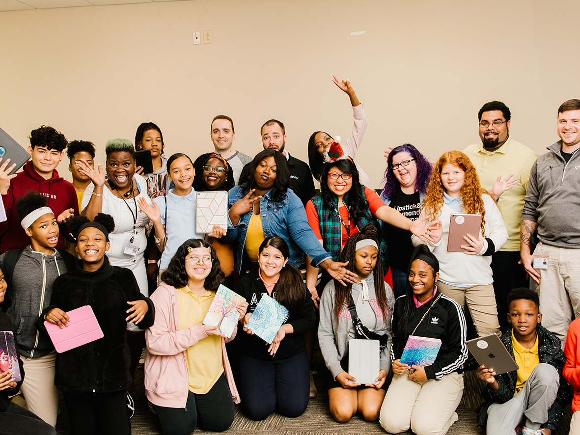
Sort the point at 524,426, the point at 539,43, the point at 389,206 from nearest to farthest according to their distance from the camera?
1. the point at 524,426
2. the point at 389,206
3. the point at 539,43

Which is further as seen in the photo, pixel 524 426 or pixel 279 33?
pixel 279 33

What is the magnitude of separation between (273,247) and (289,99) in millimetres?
2808

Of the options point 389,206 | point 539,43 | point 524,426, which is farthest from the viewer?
point 539,43

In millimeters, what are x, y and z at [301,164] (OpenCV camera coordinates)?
(92, -445, 3910)

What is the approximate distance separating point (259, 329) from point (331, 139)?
183 centimetres

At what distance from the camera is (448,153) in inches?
127

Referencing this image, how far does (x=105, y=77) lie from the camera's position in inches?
219

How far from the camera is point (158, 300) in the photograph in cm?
285

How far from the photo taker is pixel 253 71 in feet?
17.6

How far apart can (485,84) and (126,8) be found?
416cm

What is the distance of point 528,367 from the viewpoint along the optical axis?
283 cm

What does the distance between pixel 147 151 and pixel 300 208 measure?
4.07 feet

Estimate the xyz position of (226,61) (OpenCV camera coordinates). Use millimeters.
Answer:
(-737, -1811, 5388)

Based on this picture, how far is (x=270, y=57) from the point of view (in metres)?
5.32

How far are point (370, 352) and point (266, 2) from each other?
405 centimetres

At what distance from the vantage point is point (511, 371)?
2742 mm

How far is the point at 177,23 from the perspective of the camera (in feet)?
17.7

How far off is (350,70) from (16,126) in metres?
4.15

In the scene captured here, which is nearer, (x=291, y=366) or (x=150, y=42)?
(x=291, y=366)

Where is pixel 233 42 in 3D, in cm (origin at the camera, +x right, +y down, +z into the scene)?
(-66, -201, 536)

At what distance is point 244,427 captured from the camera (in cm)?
293

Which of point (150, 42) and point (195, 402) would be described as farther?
point (150, 42)
